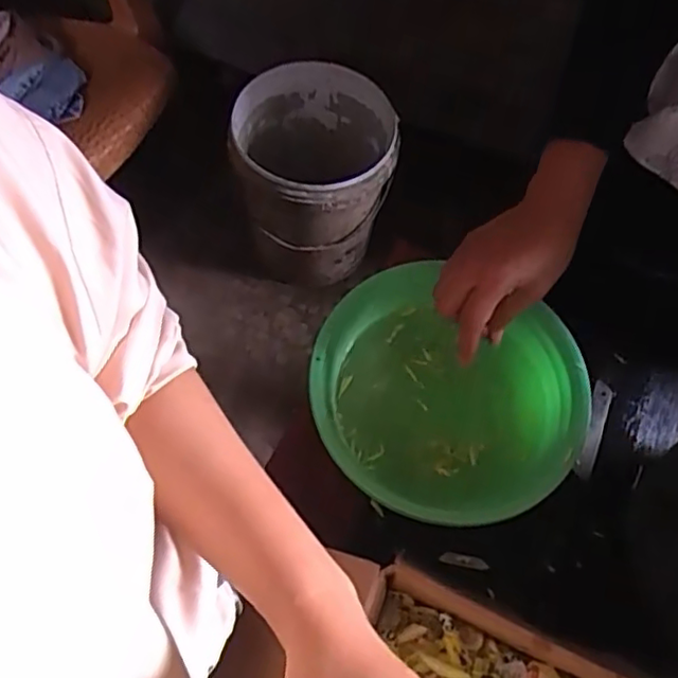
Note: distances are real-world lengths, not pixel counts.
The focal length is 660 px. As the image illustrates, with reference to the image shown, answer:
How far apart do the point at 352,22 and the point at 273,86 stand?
203mm

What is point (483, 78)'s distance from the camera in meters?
1.321

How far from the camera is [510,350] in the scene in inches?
23.74

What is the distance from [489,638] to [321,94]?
1085mm

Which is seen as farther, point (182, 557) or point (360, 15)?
point (360, 15)

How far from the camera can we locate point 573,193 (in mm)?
529

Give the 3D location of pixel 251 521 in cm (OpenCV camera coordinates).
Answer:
(-4.1, 8.6, 31.2)

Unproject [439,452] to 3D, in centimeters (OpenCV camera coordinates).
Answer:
(8.9, 10.1, 58.5)

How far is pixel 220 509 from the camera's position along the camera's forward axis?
321 mm

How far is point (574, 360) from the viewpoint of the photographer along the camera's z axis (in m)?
0.577

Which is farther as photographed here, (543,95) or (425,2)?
(543,95)

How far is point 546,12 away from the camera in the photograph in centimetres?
114.4

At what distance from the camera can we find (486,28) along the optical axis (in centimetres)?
120.3

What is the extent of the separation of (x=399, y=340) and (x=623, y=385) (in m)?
0.243

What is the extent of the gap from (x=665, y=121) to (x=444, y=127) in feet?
3.059

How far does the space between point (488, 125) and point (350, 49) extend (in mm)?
334

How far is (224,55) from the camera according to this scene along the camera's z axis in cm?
140.8

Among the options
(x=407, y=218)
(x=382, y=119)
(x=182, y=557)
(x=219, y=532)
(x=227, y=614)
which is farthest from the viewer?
(x=407, y=218)

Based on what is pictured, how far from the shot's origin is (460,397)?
60.0 cm

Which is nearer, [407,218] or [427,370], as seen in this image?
[427,370]

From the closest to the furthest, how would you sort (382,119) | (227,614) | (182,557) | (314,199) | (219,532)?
(219,532), (182,557), (227,614), (314,199), (382,119)

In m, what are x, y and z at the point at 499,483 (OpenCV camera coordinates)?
(0.134, 0.121, 0.551)

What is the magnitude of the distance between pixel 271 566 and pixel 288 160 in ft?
3.249
